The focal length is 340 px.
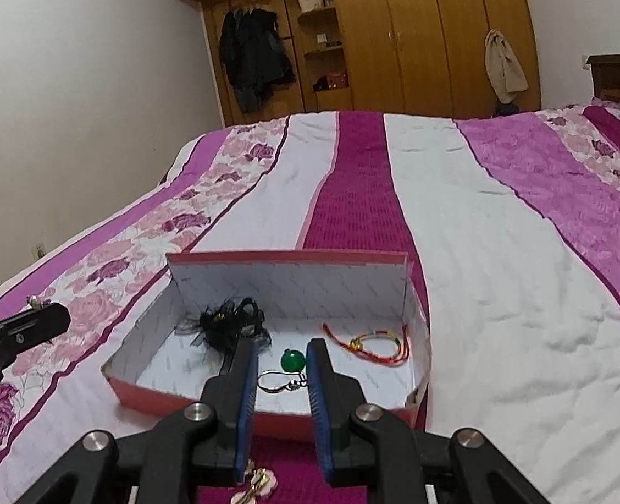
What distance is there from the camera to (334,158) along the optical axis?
3.520ft

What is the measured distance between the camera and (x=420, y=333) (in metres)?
0.279

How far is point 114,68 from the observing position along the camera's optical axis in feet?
5.804

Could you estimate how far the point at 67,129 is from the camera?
148.3 cm

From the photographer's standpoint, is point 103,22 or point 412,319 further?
point 103,22

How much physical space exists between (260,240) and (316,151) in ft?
2.110

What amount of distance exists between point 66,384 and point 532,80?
3065 millimetres

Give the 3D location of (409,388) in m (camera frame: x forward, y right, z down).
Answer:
(0.266, 0.088, 0.116)

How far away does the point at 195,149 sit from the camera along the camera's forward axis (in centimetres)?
128.9

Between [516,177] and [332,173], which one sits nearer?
[516,177]

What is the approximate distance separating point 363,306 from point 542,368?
200mm

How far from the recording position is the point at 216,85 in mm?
3065

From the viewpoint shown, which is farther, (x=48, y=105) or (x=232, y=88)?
(x=232, y=88)

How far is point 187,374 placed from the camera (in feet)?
1.001

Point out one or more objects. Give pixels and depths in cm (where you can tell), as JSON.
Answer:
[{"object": "green-bead earring", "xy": [291, 366]}, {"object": "bedspread", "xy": [526, 267], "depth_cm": 38.6}]

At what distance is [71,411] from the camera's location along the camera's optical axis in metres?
0.254

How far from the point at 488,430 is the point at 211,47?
3.656m

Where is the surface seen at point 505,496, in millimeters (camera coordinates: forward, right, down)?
(47, 42, 49)
